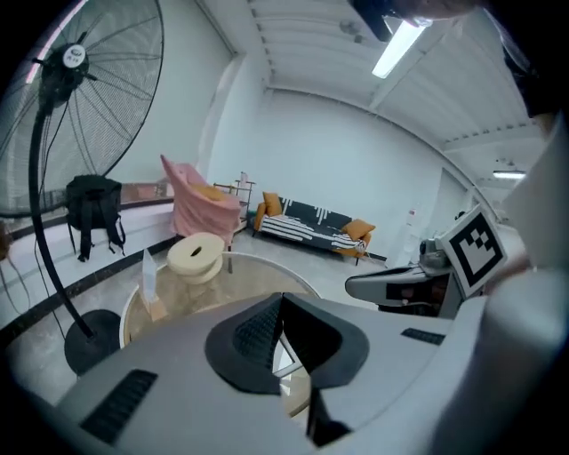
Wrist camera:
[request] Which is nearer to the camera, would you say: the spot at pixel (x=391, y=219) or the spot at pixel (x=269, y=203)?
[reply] The spot at pixel (x=269, y=203)
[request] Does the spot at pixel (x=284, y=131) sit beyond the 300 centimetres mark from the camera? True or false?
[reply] False
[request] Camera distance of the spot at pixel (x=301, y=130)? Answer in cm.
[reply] Approx. 211 centimetres
